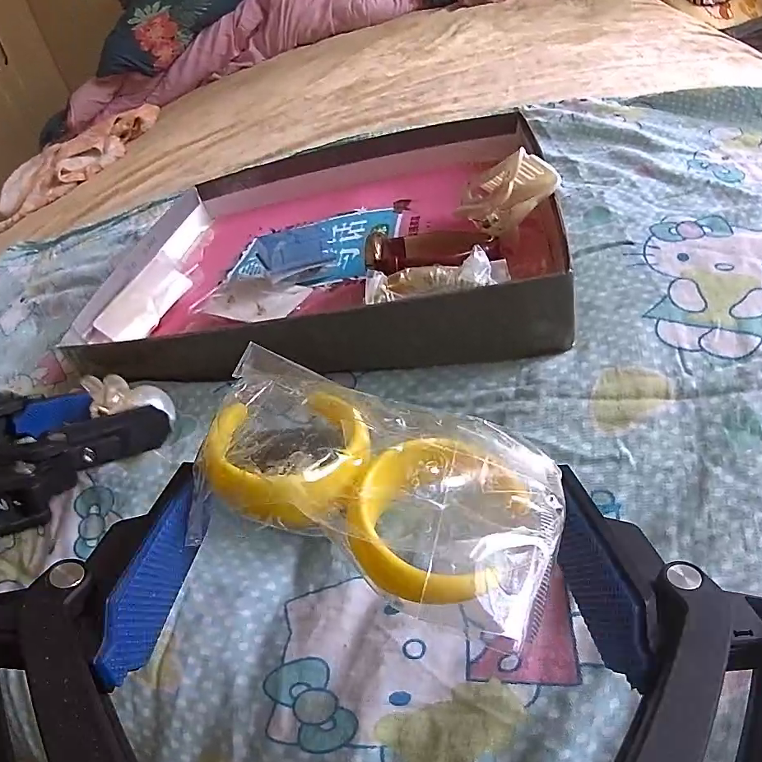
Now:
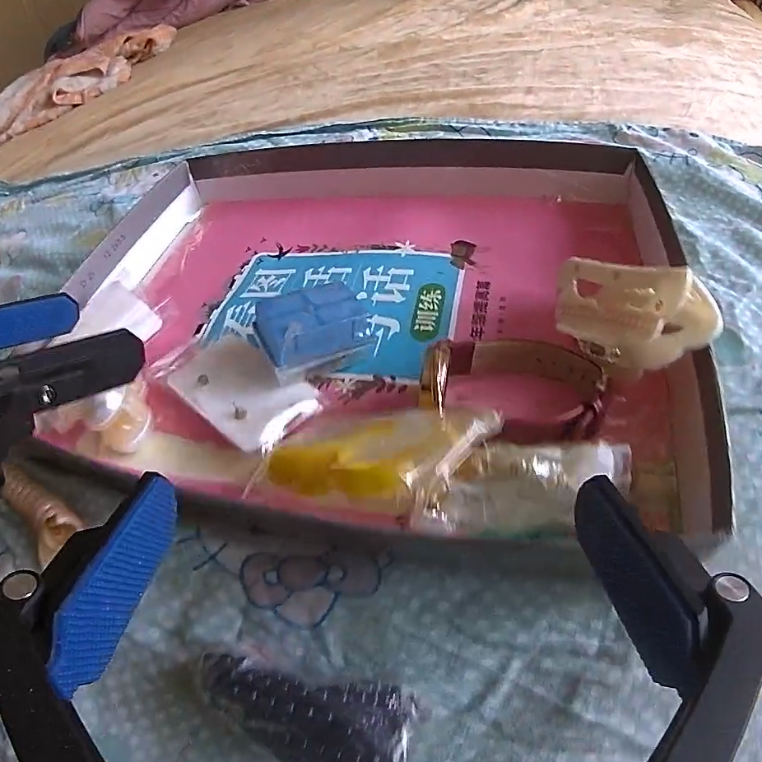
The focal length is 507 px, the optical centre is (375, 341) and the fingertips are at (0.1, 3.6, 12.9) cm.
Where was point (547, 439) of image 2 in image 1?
[449, 264]
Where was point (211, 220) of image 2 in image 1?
[219, 226]
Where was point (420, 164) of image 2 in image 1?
[368, 158]
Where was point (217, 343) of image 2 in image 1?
[236, 281]
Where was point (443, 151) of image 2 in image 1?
[384, 144]
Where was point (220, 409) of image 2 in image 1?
[246, 312]
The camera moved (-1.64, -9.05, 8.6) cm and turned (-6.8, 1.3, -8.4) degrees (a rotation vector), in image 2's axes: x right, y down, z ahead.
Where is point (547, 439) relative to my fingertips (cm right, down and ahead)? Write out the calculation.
Same point in image 1: (449, 264)
Lens distortion: small
Corrected for the turn = (449, 264) rotated by (6.8, -1.3, 8.4) degrees = (454, 213)
Disparity in y = 213 - 439 = -226 px
Pixels from centre = 213 - 341 = -128 px
Depth = (focal length * move down - pixels from centre * move ahead) / disparity = (507 * (-9.05) - (-128) * 8.6) / (-226) = (-4588.35 - (-1100.8)) / (-226) = -3487.55 / (-226) = 15.4 cm
Right of the camera ~ 5.5 cm
Down from the camera ~ 3.1 cm
From the fingertips = (right, down, depth) - fingertips = (5.5, 3.1, 15.4) - (0.1, 3.6, 12.9) = (5.4, -0.5, 2.5) cm
If I closed now, would that point be between the fingertips? no
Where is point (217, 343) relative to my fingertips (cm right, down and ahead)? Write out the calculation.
Same point in image 1: (236, 281)
Lens distortion: small
Corrected for the turn = (236, 281) rotated by (6.8, -1.3, 8.4) degrees = (235, 197)
Disparity in y = 197 - 343 = -146 px
Pixels from centre = 197 - 341 = -144 px
Depth = (focal length * move down - pixels from centre * move ahead) / disparity = (507 * (-9.05) - (-144) * 8.6) / (-146) = (-4588.35 - (-1238.4)) / (-146) = -3349.95 / (-146) = 22.9 cm
Right of the camera ~ -7.4 cm
Down from the camera ~ 0.1 cm
From the fingertips = (right, down, depth) - fingertips = (-7.4, 0.1, 22.9) - (0.1, 3.6, 12.9) = (-7.5, -3.5, 10.0) cm
If I closed now, would that point be between the fingertips? no
